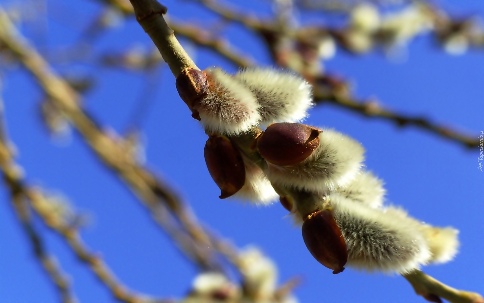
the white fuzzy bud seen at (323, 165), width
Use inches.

0.3

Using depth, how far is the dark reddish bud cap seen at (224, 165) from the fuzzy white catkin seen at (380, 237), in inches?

1.0

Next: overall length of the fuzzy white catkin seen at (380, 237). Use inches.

0.7

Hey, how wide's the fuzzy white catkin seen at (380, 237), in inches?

0.4

